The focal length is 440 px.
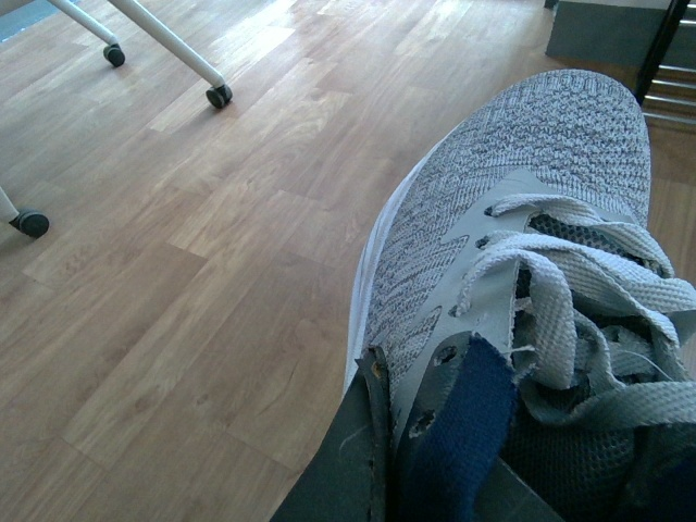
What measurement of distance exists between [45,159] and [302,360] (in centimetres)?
87.0

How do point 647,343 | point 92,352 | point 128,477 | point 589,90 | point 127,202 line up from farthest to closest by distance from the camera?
1. point 127,202
2. point 92,352
3. point 128,477
4. point 589,90
5. point 647,343

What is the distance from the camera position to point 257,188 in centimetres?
85.3

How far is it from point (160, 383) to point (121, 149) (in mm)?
636

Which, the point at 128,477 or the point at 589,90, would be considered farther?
the point at 128,477

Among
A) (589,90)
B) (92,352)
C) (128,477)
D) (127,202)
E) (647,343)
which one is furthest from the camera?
(127,202)

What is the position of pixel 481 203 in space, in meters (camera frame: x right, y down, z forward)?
(0.042, -0.020, 0.135)

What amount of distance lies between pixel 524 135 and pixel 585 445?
10.7 cm

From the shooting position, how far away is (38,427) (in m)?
0.609

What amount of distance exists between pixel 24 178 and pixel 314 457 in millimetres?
1207

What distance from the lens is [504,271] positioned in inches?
3.68

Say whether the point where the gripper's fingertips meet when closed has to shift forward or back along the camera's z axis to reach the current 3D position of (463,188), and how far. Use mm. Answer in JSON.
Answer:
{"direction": "forward", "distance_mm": 43}

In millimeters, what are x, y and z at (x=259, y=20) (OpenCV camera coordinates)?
(-268, -753, 1314)

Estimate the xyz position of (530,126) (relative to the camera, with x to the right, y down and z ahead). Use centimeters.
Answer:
(6.7, -5.1, 15.7)

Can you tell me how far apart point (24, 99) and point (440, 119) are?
1.169 metres

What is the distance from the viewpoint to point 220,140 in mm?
965

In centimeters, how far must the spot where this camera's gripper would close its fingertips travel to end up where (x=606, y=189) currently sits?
9.7

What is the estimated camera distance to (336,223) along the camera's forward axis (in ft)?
2.503

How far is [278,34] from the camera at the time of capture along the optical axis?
48.54 inches

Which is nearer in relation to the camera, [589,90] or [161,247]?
[589,90]

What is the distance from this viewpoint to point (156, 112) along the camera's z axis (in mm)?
1073

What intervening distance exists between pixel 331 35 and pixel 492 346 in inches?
50.51

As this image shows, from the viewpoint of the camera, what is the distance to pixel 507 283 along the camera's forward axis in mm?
90

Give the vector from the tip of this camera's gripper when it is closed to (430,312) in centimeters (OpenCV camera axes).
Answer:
(1.1, -1.1, 0.1)

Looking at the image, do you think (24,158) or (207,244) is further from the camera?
(24,158)

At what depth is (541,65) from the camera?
95.2 centimetres

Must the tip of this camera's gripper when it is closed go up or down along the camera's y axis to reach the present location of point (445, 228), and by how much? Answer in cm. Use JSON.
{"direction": "up", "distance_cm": 3.3}
